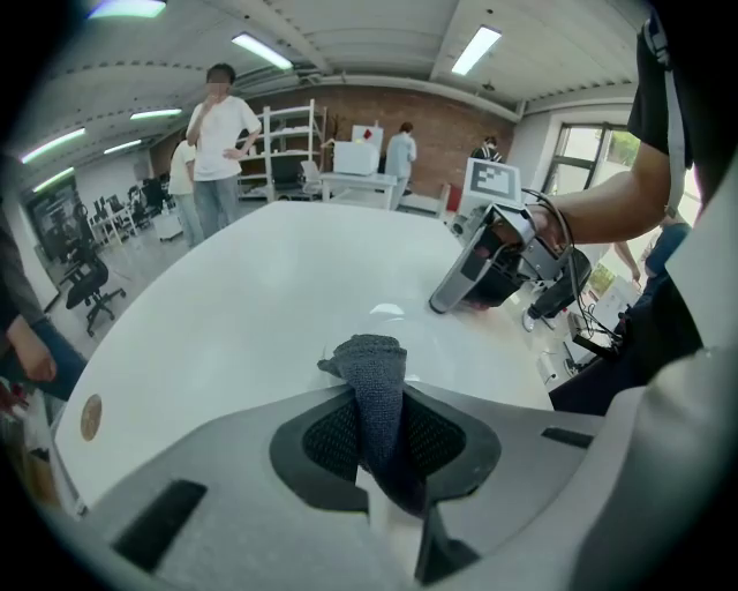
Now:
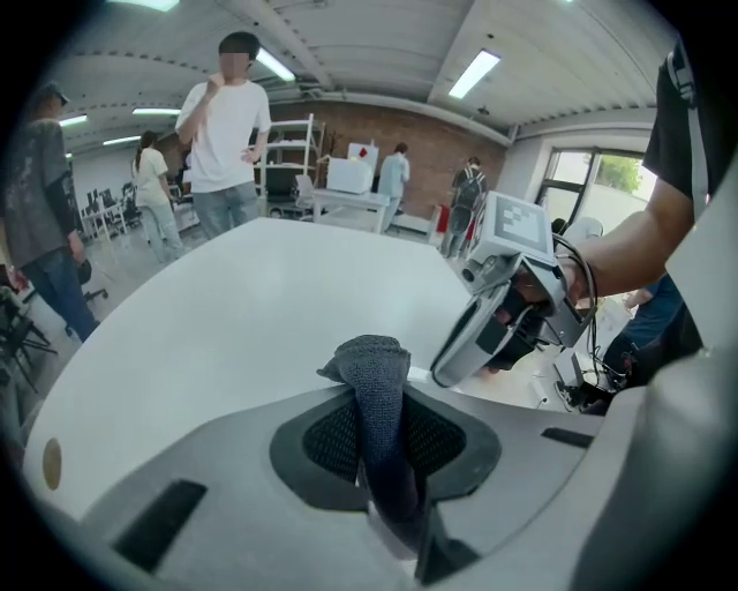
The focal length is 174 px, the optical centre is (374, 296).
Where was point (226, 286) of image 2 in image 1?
[256, 255]
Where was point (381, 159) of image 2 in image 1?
[386, 140]
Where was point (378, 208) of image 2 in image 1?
[386, 188]
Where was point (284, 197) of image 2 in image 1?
[291, 185]
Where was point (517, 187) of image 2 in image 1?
[526, 163]
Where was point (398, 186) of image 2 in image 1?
[405, 166]
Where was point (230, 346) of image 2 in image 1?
[265, 296]
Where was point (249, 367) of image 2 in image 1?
[283, 309]
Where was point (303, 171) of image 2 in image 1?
[308, 157]
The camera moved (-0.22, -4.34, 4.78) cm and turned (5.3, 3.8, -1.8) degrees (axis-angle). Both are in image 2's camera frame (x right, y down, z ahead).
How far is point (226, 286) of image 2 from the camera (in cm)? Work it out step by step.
Same point in image 1: (256, 255)
Lens distortion: too large to triangulate
Estimated depth ≈ 22.9 cm
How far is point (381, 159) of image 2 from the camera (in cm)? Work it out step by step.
Same point in image 1: (386, 140)
Lens distortion: too large to triangulate
Estimated depth ≈ 338.1 cm
